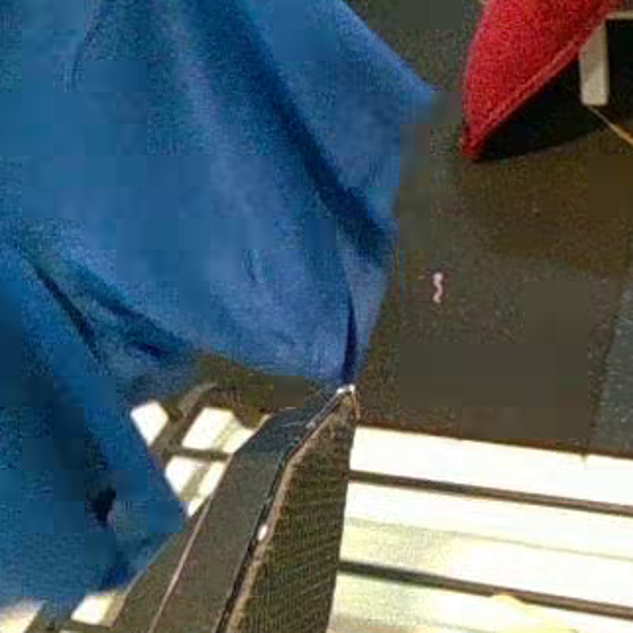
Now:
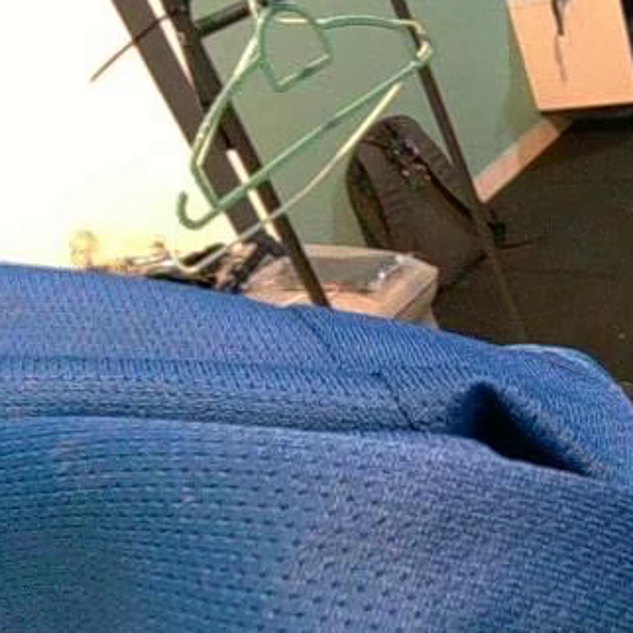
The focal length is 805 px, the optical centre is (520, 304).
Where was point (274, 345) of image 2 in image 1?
moved
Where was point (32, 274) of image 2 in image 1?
out of view
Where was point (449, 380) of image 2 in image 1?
moved
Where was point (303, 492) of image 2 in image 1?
out of view
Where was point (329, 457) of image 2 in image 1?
out of view
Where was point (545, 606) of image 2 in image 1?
out of view
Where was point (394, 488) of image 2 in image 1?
out of view
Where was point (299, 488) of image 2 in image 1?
out of view
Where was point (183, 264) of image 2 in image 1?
out of view
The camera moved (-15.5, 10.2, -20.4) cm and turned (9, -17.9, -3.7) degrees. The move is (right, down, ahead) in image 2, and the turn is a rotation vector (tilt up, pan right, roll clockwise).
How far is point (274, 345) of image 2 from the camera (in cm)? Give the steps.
Match in image 1: it moved, so can't triangulate
Estimated depth ≈ 7.2 cm
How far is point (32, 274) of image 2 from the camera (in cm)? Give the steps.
Match in image 1: out of view, so can't triangulate
Estimated depth ≈ 8.3 cm
